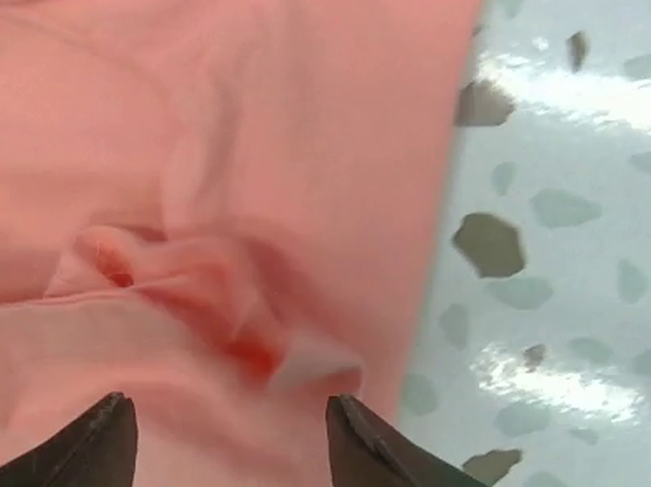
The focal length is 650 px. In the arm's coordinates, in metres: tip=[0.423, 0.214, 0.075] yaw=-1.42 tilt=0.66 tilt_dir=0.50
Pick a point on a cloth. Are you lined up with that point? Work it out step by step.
Cloth: pixel (28, 170)
Going straight down, the gripper lands at: (267, 355)
Offset right in the image ≈ -0.083 m
Offset up in the image ≈ 0.052 m
Image right, in the arm's axes = (cos(yaw), sin(yaw)) = (cos(-1.42), sin(-1.42)) = (0.150, -0.989)
Image up, in the arm's axes = (-sin(yaw), cos(yaw)) = (0.989, 0.150)
Move = offset right × image right + offset up × image up = -0.083 × (0.150, -0.989) + 0.052 × (0.989, 0.150) = (0.039, 0.090) m
New position = tip + move = (0.423, 0.214) + (0.039, 0.090) = (0.462, 0.304) m
Length of the move = √(0.039² + 0.090²) = 0.098 m
Lined up (within 0.02 m)? 0.098 ≥ 0.02, so no
